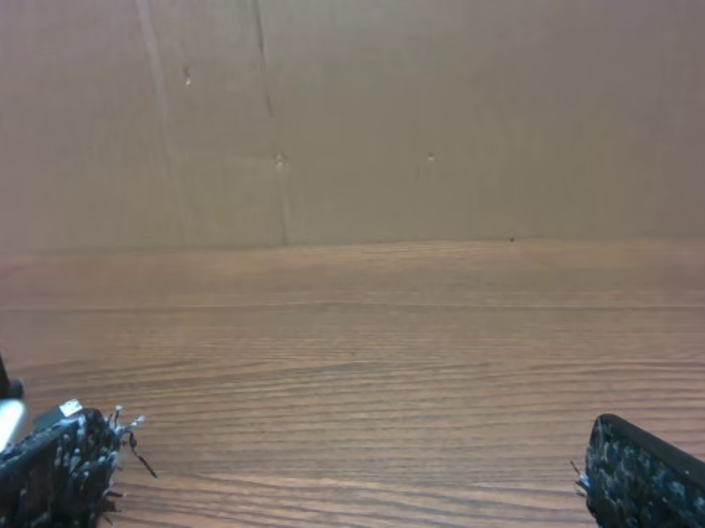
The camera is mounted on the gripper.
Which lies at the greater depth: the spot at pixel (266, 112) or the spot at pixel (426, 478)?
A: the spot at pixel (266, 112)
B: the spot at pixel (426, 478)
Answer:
A
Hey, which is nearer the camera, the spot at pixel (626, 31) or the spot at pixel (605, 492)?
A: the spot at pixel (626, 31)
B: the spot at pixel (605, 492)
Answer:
B
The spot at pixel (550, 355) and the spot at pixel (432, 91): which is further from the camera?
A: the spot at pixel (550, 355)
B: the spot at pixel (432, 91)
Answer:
B
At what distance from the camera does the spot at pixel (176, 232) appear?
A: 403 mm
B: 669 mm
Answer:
B
